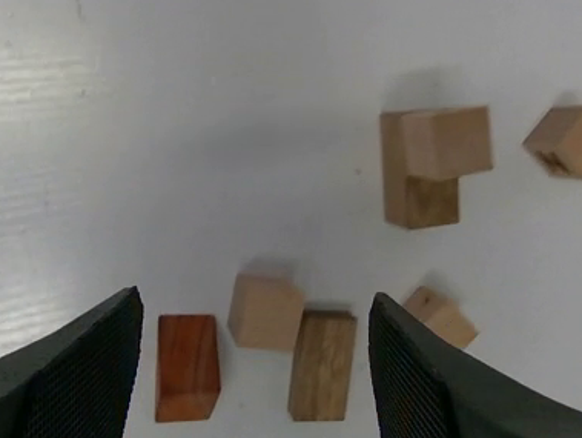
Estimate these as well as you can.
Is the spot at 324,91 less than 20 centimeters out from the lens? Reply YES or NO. NO
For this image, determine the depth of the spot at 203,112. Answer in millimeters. Depth: 299 millimeters.
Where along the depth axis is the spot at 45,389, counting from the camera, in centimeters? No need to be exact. 9 centimeters, roughly.
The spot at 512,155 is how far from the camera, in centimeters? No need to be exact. 35 centimeters.
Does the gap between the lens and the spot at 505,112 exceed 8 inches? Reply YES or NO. YES
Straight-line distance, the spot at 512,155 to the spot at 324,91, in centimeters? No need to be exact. 12 centimeters or so.
